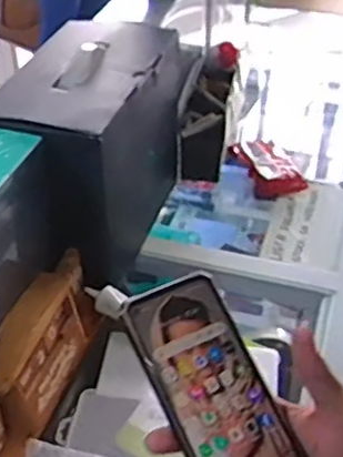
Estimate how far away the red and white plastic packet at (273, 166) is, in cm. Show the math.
Opposite edges: (247, 141), (279, 197)
Actual span ≈ 8.1 cm
Span in pixels = sqrt((279 - 247)^2 + (197 - 141)^2) = 64 px
Focal length ≈ 680 px
Distance from the camera = focal length * actual span / span in pixels = 680 * 8.1 / 64 = 86.1 cm
